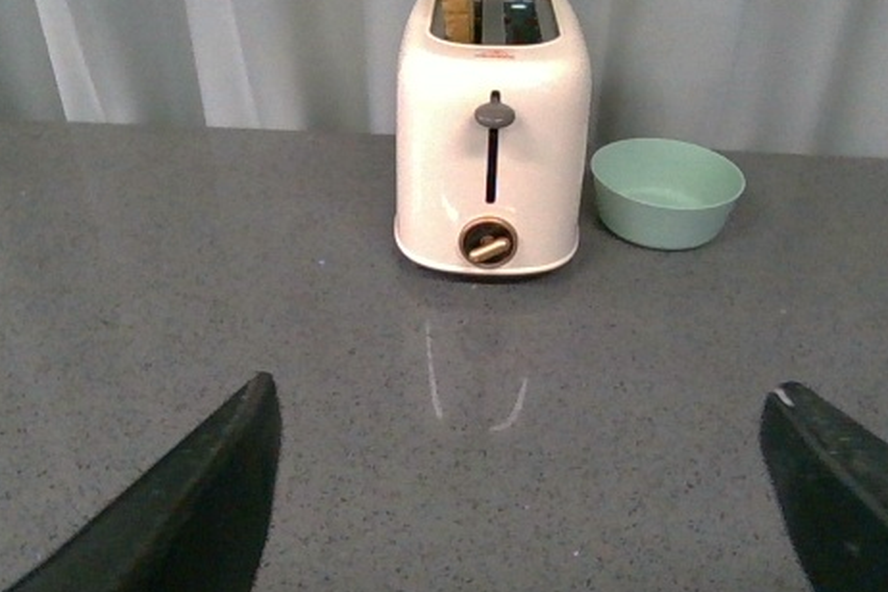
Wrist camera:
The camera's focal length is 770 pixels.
Estimate the distance from the fingertips to the cream toaster at column 493, row 112. Report lengths in millimeters. Number only.
369

